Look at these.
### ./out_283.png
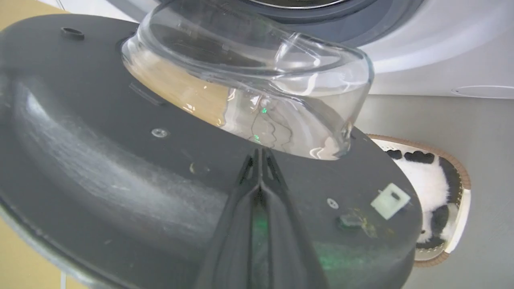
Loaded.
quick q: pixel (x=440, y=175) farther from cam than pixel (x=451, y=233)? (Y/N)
Y
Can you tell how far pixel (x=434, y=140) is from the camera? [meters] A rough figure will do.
The camera is 0.46 metres from pixel (x=434, y=140).
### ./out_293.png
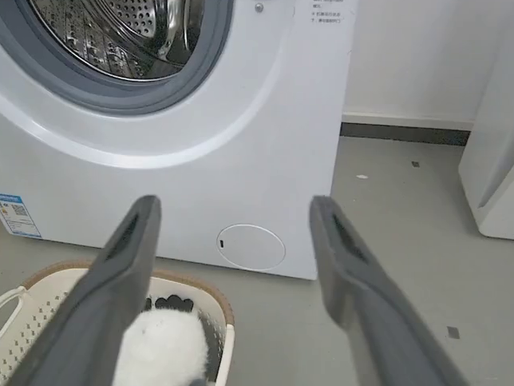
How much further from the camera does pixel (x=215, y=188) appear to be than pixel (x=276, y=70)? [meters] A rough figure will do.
Around 0.12 metres, I think.
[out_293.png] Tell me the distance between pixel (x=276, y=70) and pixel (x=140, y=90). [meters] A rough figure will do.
Roughly 0.21 metres.
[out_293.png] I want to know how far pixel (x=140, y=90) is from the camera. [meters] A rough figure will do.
0.55 metres, roughly.
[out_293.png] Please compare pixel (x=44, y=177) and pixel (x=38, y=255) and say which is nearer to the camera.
Should be pixel (x=44, y=177).
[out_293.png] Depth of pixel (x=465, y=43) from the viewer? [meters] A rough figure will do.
It's about 0.86 metres away.
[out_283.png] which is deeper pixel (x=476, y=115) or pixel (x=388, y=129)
That's pixel (x=388, y=129).
